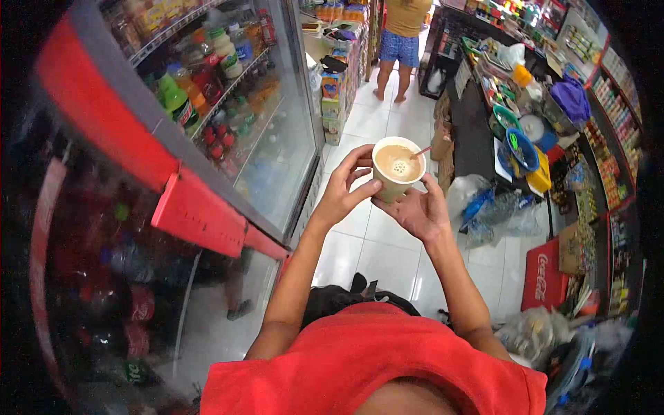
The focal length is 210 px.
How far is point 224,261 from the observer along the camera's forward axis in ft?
3.486

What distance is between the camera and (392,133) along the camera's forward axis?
1.779 meters

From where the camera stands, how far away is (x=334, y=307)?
1.423ft

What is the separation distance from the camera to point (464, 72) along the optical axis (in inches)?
42.94

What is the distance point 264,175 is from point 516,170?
113.5 centimetres

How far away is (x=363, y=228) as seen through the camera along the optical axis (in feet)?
4.637

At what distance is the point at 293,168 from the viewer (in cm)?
111.7

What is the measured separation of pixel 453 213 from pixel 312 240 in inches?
36.25

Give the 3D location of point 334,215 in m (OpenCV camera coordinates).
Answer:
(0.008, 0.013, 0.302)

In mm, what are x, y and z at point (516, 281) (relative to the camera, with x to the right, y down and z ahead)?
(1576, 642, 1178)

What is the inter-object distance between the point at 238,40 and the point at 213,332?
1567mm

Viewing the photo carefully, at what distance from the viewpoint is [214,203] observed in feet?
1.052

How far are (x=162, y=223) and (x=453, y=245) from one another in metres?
0.426

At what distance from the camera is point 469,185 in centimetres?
83.6

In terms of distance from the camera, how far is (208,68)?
0.390m

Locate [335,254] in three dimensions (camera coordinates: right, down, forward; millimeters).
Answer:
(43, 326, 1408)
